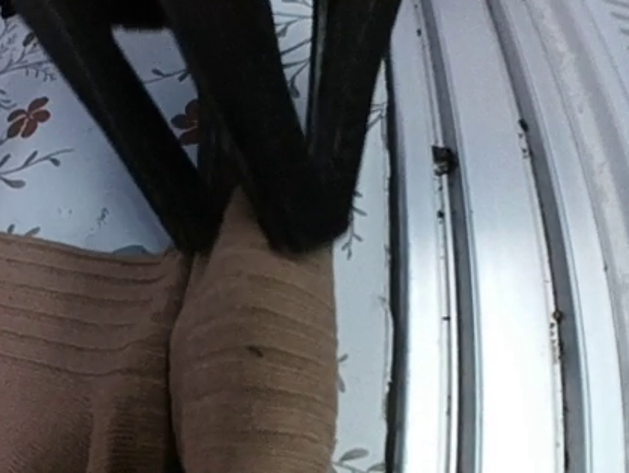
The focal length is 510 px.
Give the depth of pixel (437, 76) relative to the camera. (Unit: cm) 16 centimetres.
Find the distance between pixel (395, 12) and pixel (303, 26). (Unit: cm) 9 centimetres.
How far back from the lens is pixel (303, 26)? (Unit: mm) 174 millimetres.
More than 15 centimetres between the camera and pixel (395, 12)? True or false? False.
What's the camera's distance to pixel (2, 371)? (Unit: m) 0.11 metres.
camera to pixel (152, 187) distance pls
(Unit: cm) 10 centimetres.
